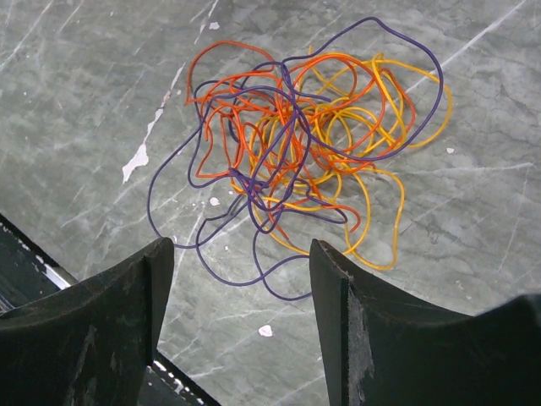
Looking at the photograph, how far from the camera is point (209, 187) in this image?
0.292 meters

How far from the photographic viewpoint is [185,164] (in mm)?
298

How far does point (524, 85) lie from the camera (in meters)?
0.233

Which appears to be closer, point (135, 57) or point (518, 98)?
point (518, 98)

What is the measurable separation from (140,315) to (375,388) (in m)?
0.067

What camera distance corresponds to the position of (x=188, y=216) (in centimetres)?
29.7

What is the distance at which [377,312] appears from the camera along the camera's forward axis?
0.073 m

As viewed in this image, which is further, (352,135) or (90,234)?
(90,234)

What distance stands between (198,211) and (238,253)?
47 millimetres

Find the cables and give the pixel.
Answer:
[296,144]

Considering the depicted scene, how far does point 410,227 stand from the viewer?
0.250 meters

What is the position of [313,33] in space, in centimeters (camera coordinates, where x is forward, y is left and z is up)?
(27.0, -3.1, 12.5)

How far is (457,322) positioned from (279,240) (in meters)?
0.229

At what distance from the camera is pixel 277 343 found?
0.274 meters

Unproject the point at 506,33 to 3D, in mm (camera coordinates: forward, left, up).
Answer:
(236, -149, 107)

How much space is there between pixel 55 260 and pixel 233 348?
0.627ft

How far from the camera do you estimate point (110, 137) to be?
12.59 inches

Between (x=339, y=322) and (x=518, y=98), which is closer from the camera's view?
(x=339, y=322)
